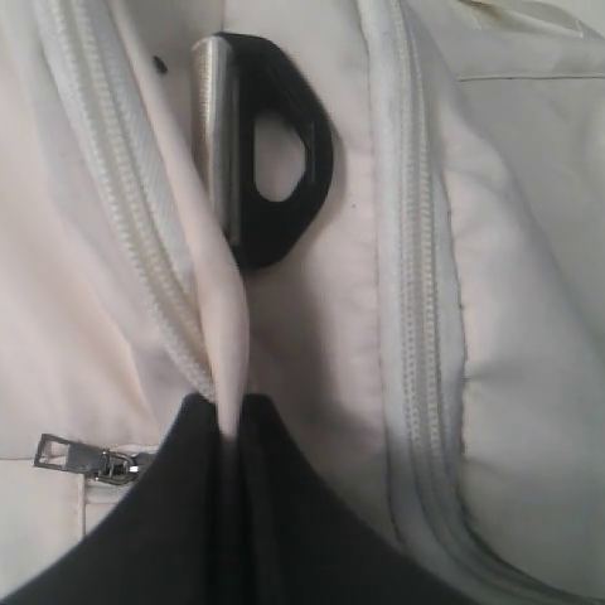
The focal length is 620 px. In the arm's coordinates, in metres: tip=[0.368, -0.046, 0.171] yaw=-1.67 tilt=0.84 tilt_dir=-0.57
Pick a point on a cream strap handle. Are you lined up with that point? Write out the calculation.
Cream strap handle: at (567, 22)
Going straight down, the gripper lands at: (84, 470)
Gap right in the picture: about 0.228 m
Gap up in the picture: about 0.232 m
Picture right, in the arm's axes = (cos(yaw), sin(yaw)) = (cos(-1.67), sin(-1.67)) = (-0.099, -0.995)
Picture up, in the arm's axes = (-sin(yaw), cos(yaw)) = (0.995, -0.099)
Move = gap right * picture right + gap up * picture up = 0.228 * (-0.099, -0.995) + 0.232 * (0.995, -0.099) = (0.208, -0.250) m
Goal = tip + move = (0.368, -0.046) + (0.208, -0.250) = (0.576, -0.296) m
Distance to move = sqrt(0.208^2 + (-0.250)^2) = 0.325 m
Lined up (within 0.02 m)? 0.325 >= 0.02, so no
